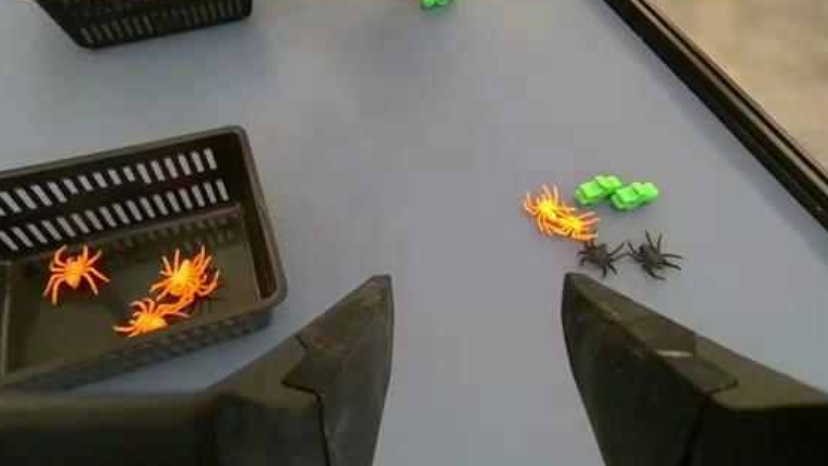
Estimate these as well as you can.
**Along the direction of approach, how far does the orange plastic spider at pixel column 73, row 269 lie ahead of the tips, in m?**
About 0.136 meters.

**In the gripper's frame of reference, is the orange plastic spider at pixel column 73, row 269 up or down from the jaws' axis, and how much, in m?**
Shift 0.057 meters down.

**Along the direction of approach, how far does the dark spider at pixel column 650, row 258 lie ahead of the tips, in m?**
About 0.183 meters.

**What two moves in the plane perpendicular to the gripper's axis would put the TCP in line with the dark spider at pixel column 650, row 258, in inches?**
It's 5.1 inches right and 2.8 inches down.

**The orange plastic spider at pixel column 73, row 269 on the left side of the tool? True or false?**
True

